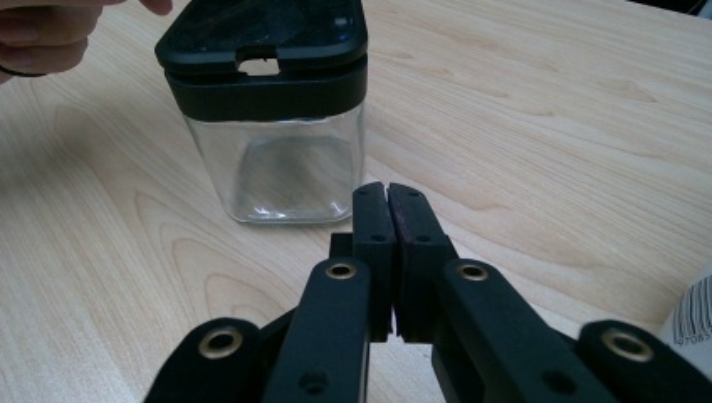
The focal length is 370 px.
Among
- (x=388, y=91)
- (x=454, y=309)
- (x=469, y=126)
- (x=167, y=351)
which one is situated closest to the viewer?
(x=454, y=309)

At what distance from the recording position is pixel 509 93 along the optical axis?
0.259 meters

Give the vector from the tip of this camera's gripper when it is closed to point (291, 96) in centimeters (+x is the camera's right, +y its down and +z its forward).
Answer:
(-3.1, -4.2, 1.2)

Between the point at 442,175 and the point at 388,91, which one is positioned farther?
the point at 388,91

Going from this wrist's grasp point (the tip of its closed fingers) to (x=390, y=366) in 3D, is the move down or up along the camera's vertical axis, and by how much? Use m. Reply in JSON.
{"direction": "down", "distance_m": 0.056}

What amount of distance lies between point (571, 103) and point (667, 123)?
5.7 centimetres

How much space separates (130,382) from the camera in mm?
136

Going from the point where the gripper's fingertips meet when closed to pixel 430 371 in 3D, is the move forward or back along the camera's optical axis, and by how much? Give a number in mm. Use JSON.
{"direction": "forward", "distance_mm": 24}

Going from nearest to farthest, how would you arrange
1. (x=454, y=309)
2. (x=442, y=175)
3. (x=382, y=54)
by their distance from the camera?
1. (x=454, y=309)
2. (x=442, y=175)
3. (x=382, y=54)

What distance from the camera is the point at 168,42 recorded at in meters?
0.124

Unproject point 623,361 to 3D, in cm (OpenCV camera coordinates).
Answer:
(3.8, 2.3, 5.1)

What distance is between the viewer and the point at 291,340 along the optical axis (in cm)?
5.4

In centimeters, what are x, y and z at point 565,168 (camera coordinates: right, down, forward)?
(12.0, -1.9, 20.8)

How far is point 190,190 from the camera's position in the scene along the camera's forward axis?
0.203 meters

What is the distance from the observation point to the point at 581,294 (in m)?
0.156

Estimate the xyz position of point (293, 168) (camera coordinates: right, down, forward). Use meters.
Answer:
(-0.026, -0.014, 0.155)

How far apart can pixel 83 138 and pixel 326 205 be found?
0.180m

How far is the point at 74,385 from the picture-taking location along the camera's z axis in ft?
0.447

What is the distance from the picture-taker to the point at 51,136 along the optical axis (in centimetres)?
23.8

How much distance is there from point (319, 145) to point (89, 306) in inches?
4.82

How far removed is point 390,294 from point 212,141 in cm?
9.9

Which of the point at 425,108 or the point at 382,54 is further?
the point at 382,54

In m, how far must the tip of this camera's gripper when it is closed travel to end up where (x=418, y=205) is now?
0.020

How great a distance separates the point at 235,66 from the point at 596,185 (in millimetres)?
192

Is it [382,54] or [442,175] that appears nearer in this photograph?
[442,175]

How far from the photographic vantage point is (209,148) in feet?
0.477

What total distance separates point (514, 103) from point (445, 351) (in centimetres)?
22.6
